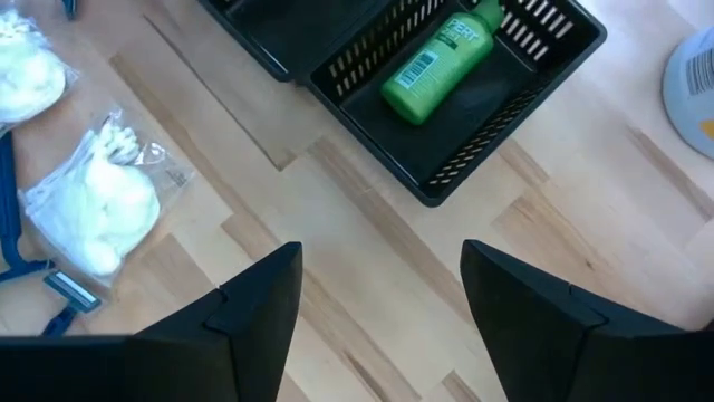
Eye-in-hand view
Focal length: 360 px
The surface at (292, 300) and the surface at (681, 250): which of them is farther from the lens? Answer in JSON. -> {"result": "surface at (681, 250)"}
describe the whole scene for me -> a black gripper is open above a light wood-look surface. a green bottle lies in a black plastic basket near the top, with another black basket beside it. on the left there are clear bags of white items and blue razors, and part of a whitish container shows on the right.
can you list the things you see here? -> black baskets, a green bottle, bags of white items, blue razors, a whitish container
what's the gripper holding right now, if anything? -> nothing, it's empty
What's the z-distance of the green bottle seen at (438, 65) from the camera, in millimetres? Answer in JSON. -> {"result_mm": 245}
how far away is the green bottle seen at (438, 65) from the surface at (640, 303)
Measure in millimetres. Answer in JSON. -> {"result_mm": 227}
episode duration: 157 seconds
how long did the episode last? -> 157 seconds
